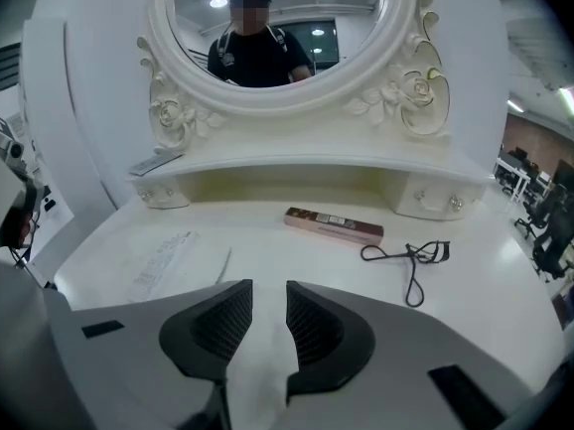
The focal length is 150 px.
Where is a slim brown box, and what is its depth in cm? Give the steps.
Position in the image: (334, 223)
Opposite edges: (284, 216), (383, 238)
Size in pixels = √((383 − 284)² + (238 − 216)²) = 101 px
True size ≈ 12.8 cm
Depth = focal length × true size / size in pixels = 150 × 12.8 / 101 = 19.0 cm
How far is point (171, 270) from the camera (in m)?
0.155
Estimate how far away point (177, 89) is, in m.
0.246
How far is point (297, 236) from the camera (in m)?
0.193
